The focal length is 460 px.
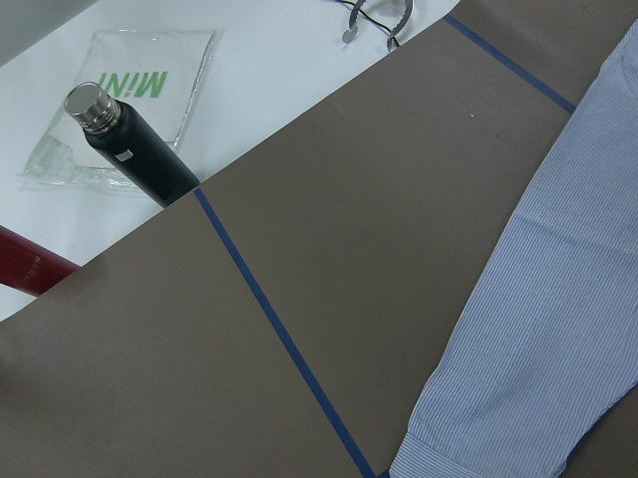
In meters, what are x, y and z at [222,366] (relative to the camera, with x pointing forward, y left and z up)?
(0.491, 0.102, -0.133)

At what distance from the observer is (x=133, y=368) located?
1.693 feet

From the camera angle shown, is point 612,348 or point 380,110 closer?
point 612,348

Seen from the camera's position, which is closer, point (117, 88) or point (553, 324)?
point (553, 324)

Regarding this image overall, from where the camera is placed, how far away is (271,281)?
1.700 feet

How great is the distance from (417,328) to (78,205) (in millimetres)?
616

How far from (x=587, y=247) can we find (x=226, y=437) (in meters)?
0.399

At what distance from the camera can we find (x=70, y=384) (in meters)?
0.527

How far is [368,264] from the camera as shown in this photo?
0.498 meters

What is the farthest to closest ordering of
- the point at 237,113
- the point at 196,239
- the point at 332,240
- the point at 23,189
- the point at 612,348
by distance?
the point at 23,189
the point at 237,113
the point at 196,239
the point at 332,240
the point at 612,348

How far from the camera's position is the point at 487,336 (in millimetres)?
440

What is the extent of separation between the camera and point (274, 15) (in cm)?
85.1

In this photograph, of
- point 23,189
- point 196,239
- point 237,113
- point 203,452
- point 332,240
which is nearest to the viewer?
point 203,452

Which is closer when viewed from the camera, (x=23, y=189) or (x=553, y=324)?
(x=553, y=324)

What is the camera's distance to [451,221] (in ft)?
1.623

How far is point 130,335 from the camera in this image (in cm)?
53.4

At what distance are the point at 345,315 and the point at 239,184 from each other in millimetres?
220

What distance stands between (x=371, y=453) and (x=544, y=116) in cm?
40.3

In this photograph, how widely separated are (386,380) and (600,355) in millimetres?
191

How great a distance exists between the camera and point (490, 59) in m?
0.567

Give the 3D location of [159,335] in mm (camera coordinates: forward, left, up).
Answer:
(525, 180, -106)

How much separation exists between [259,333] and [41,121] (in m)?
0.705

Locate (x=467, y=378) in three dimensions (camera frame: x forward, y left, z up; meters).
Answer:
(0.428, -0.136, -0.127)
